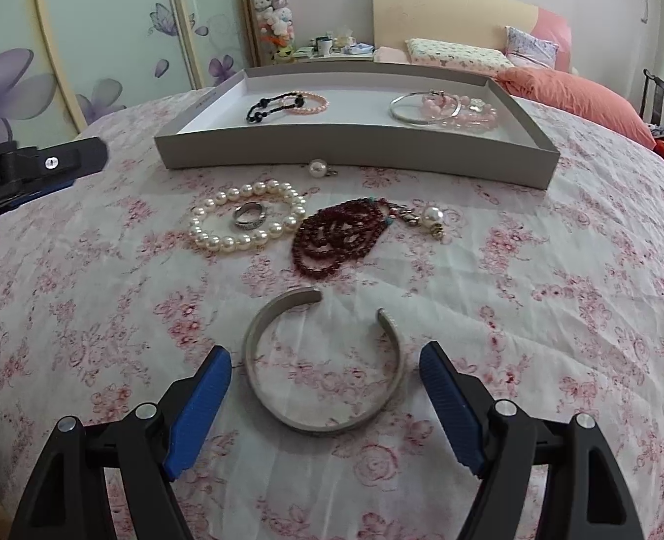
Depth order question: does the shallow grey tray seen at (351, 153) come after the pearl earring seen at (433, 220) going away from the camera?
yes
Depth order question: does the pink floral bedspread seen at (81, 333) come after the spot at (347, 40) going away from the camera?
no
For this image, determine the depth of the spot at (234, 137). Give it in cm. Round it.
20 centimetres
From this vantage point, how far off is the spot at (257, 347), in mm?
128 millimetres
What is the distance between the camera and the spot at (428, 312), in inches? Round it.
5 inches
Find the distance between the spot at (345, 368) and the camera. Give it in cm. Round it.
12 centimetres
